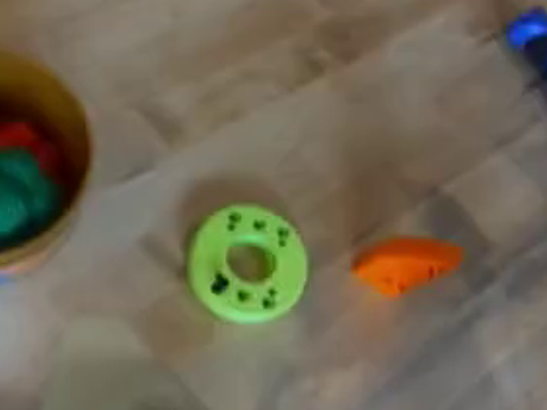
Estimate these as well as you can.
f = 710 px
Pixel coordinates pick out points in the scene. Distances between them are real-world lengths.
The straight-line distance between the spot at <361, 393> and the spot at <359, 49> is 31 cm.
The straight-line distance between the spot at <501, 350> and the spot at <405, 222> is 13 cm.
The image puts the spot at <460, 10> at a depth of 72 cm.
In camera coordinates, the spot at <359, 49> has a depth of 65 cm.
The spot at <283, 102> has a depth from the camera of 60 cm.
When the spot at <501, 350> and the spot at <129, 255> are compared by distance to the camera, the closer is the spot at <129, 255>.
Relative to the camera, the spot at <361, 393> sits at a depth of 52 cm.
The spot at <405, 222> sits 60 cm from the camera.
